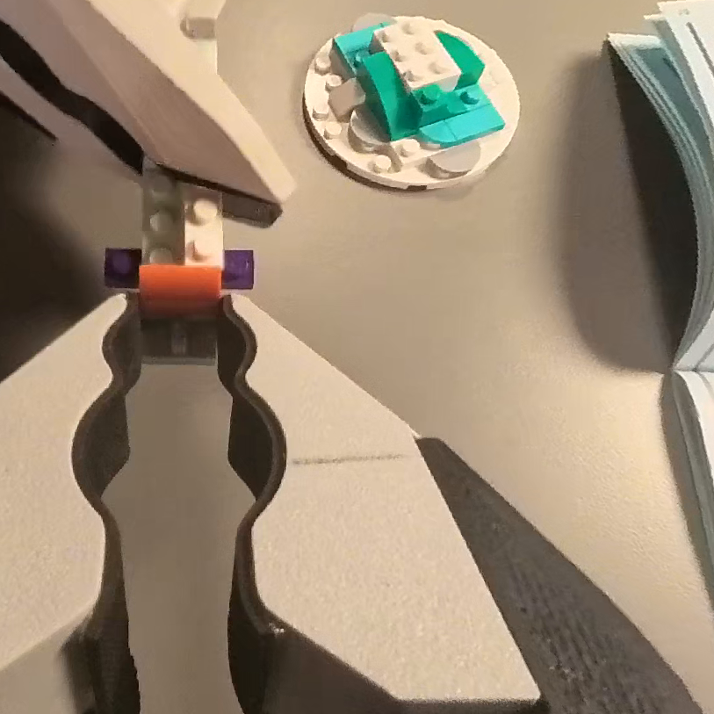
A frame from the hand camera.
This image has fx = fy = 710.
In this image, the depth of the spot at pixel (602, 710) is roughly 7 centimeters.
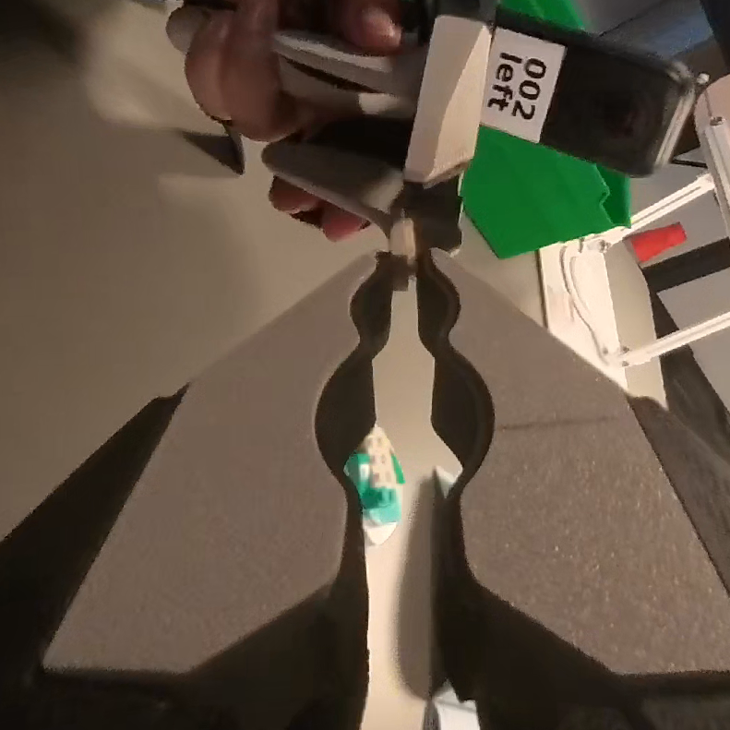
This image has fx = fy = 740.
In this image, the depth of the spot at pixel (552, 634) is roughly 7 centimeters.
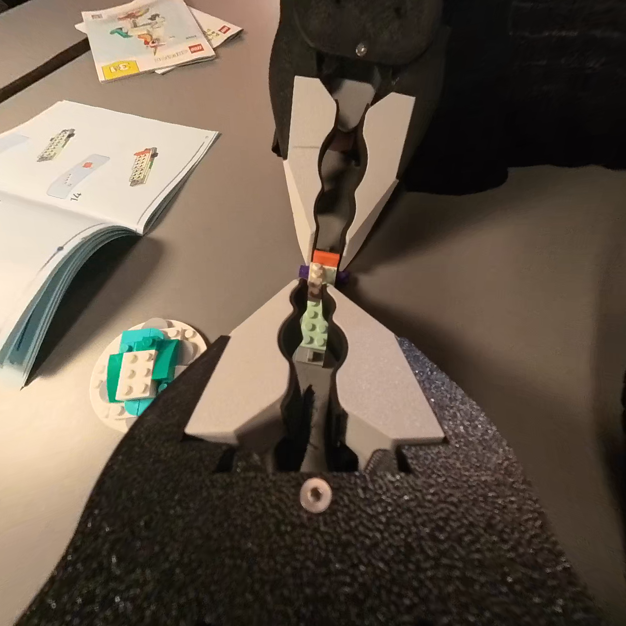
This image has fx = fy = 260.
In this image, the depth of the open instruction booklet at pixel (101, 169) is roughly 22 centimeters.
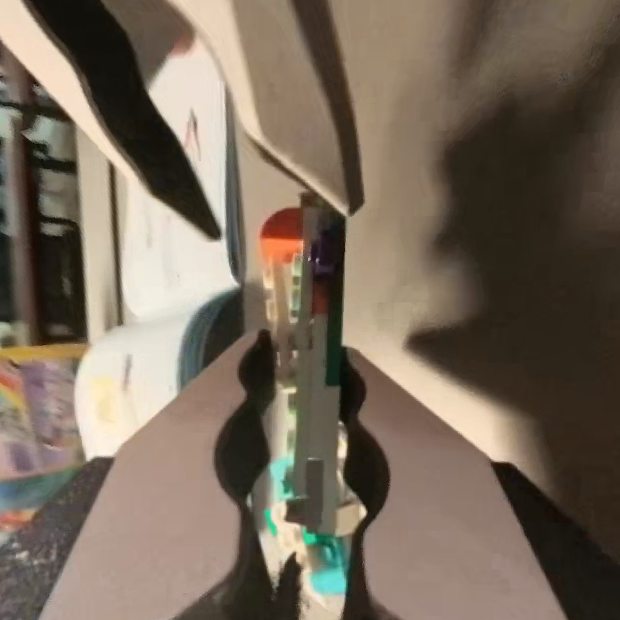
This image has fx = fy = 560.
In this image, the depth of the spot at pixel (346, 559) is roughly 16 centimeters.
